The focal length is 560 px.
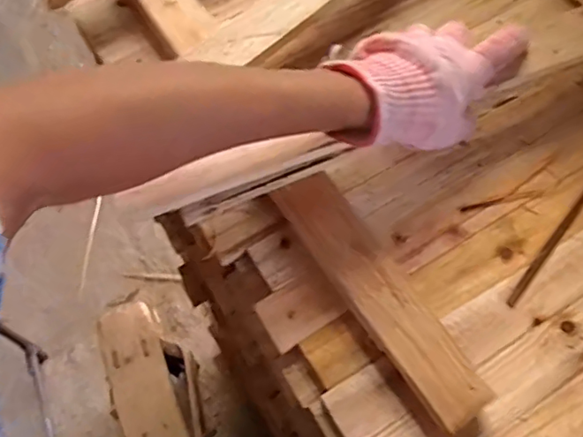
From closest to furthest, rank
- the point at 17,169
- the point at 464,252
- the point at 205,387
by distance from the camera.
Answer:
1. the point at 17,169
2. the point at 464,252
3. the point at 205,387

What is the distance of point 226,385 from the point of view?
1.772m

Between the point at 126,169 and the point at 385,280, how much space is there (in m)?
0.192

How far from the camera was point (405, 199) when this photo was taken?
457mm

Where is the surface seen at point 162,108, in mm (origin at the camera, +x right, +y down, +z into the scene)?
(-68, -58, 299)

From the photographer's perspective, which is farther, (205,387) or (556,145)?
(205,387)

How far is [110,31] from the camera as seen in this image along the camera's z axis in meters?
0.512

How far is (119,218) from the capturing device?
6.787 feet

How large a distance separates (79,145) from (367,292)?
0.211 metres

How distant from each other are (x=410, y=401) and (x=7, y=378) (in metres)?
1.751

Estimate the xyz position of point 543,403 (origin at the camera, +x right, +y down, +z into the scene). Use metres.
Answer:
(0.178, 0.130, 0.389)

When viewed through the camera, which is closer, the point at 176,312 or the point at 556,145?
the point at 556,145

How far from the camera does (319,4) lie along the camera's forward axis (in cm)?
48.0

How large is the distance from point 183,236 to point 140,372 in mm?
957

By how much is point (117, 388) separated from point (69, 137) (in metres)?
1.242

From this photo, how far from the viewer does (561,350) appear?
0.403 m

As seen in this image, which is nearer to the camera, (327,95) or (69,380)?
(327,95)

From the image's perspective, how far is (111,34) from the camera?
0.513m

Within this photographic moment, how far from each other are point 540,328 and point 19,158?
1.194ft

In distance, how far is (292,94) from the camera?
0.342 metres

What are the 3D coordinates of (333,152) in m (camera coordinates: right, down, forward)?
(0.032, -0.050, 0.420)

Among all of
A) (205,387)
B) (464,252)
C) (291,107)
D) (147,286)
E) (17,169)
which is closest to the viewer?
(17,169)

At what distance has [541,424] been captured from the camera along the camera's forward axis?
383mm
